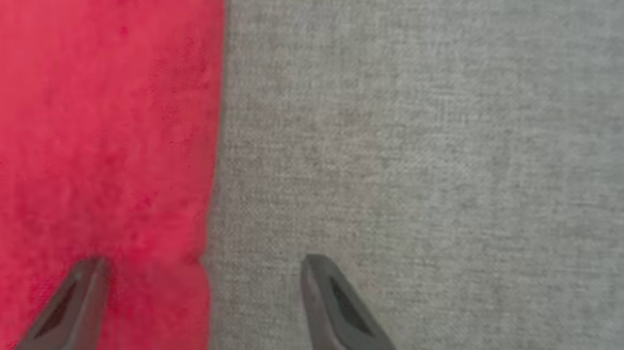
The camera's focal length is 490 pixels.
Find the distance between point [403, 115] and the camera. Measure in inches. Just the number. 4.6
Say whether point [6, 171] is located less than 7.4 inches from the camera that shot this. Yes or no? yes
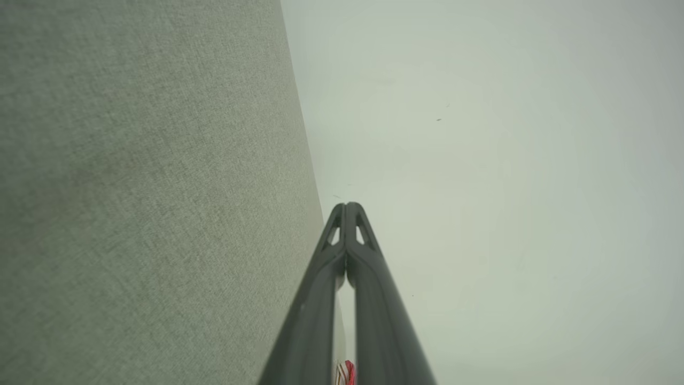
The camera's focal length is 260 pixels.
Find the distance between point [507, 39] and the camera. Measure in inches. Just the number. 17.8
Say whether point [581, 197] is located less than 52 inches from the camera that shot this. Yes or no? yes
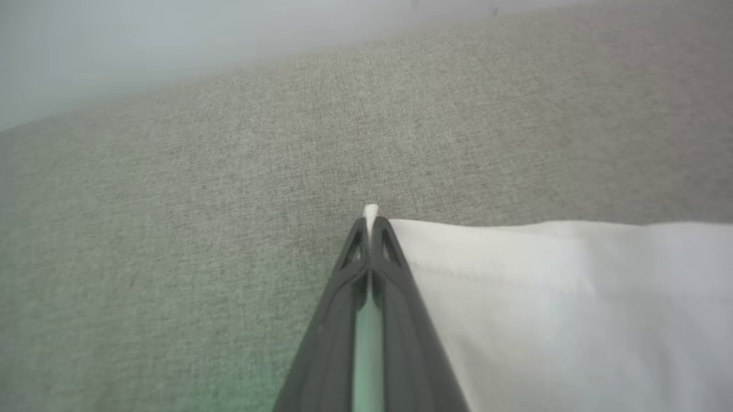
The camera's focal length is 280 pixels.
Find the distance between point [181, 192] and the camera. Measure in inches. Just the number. 4.3
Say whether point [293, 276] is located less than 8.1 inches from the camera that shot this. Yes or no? yes
